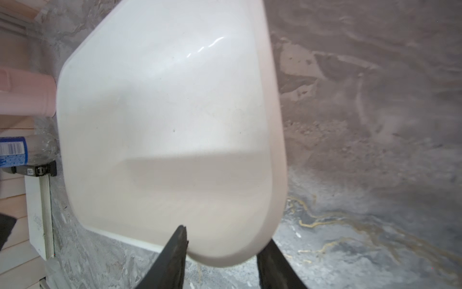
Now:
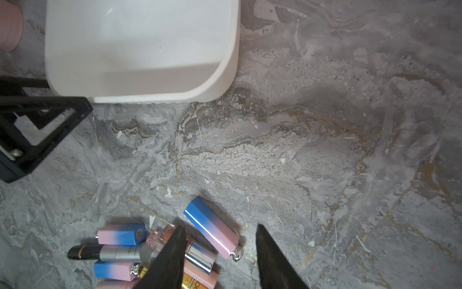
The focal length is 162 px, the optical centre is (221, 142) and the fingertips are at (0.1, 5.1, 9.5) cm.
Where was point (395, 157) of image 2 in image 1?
out of view
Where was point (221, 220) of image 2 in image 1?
out of view
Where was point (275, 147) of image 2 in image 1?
[334, 274]
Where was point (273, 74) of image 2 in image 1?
[321, 161]
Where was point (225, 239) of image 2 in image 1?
out of view
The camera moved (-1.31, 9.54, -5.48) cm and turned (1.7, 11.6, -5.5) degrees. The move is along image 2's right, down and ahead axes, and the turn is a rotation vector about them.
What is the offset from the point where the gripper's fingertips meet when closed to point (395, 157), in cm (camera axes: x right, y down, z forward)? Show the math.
In image 1: out of view, so can't triangulate
Depth by eye ≈ 15.3 cm
Right of the camera = (x - centre x) * depth / focal length = (395 - 221) * 15.3 / 162 = 16.4 cm
Down from the camera = (y - centre y) * depth / focal length = (157 - 142) * 15.3 / 162 = 1.4 cm
Offset = (right, down, depth) - fingertips = (16.4, 1.4, 15.3) - (0.1, 5.1, 9.5) = (16.3, -3.7, 5.8) cm
Between the fingers? no
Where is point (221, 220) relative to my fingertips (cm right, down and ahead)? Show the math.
In image 1: out of view, so can't triangulate
Depth by eye ≈ 19.8 cm
Right of the camera ≈ -0.1 cm
Down from the camera ≈ 8.9 cm
Offset = (right, down, depth) - fingertips = (-0.1, 8.9, 19.8) - (0.1, 5.1, 9.5) = (-0.2, 3.8, 10.3) cm
Between the fingers? no
